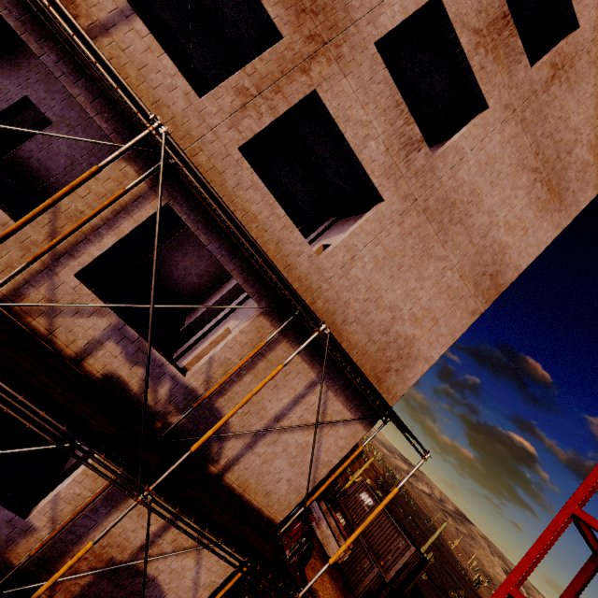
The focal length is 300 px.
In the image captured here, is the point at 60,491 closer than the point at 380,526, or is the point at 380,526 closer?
the point at 60,491

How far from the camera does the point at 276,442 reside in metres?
7.35

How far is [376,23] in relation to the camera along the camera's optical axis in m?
6.68

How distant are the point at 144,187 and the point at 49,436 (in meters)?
4.41

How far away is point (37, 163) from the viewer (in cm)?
1148

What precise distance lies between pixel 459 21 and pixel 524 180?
4.46m

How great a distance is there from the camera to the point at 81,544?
629cm

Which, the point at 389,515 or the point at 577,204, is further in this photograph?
the point at 389,515

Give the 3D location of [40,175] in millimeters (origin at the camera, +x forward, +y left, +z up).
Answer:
(11555, 9984, 4784)

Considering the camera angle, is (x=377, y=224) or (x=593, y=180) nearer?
(x=377, y=224)

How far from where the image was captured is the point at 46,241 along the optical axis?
5.38 meters

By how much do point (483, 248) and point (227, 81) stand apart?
7.71 meters

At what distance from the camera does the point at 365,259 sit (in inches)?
292

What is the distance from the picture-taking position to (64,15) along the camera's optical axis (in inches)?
161

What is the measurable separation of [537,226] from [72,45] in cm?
1199

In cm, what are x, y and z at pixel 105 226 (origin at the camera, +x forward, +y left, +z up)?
(563, 365, 136)

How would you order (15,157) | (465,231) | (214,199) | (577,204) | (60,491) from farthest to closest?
1. (15,157)
2. (577,204)
3. (465,231)
4. (60,491)
5. (214,199)

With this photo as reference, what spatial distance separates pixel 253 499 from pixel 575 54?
1504 cm

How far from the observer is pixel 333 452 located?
7910mm

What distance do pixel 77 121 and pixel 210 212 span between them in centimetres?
1017

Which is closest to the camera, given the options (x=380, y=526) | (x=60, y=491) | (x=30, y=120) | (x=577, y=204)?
(x=60, y=491)

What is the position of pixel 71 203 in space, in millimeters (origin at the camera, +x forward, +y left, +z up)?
(5418, 4123, 1735)

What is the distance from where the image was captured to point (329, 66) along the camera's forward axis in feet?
21.3
